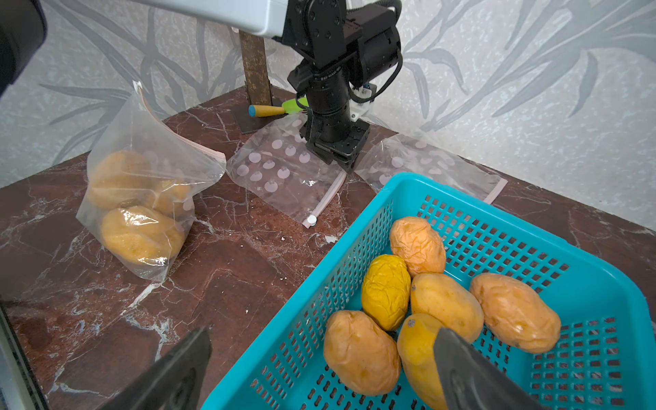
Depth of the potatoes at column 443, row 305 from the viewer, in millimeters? 254 millimeters
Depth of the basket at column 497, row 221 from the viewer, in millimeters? 283 millimeters
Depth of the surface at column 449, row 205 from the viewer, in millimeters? 310 millimeters
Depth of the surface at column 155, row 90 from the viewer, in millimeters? 616 millimeters
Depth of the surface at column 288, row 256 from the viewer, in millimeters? 353 millimeters
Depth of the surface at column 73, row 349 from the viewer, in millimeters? 264 millimeters
